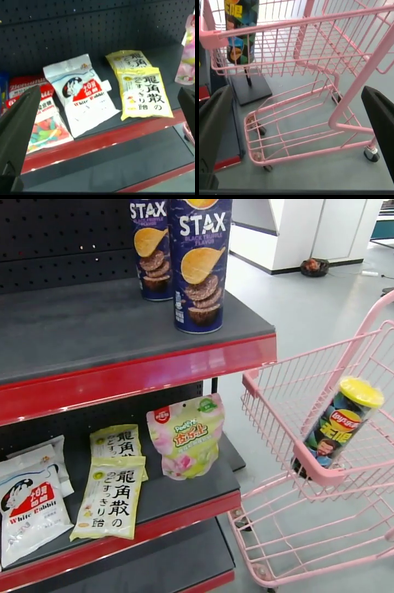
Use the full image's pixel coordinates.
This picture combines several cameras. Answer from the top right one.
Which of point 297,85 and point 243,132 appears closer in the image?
point 243,132

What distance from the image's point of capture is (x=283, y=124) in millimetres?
1013

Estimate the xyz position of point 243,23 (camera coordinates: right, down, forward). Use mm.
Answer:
(-105, -146, 342)

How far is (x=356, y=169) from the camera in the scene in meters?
0.887

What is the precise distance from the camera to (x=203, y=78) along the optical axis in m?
0.516

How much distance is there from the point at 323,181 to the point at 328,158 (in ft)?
0.372

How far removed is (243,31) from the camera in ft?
0.976

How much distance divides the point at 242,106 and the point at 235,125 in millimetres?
241

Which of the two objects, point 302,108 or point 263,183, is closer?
point 263,183

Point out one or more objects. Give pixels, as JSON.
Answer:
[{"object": "cart", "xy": [380, 59]}, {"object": "chip can", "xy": [241, 25]}]

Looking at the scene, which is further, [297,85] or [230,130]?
[297,85]

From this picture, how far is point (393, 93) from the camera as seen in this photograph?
48.70 inches

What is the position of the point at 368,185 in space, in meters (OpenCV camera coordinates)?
(0.330, 0.408, 0.844)

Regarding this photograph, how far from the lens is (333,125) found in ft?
1.931

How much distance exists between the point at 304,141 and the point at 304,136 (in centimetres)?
2.6

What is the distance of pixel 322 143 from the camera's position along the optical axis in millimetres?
944

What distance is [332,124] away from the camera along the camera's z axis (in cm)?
58.2

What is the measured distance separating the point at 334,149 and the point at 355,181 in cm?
19.8
